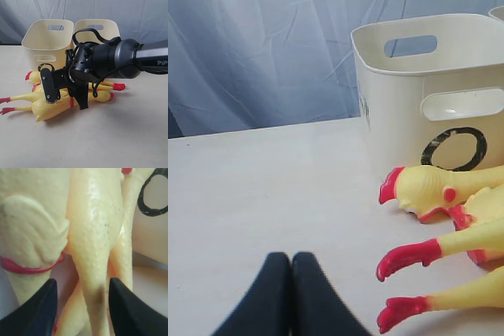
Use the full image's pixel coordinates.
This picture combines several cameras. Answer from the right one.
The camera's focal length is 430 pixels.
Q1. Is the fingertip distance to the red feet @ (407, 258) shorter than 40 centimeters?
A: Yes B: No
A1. A: Yes

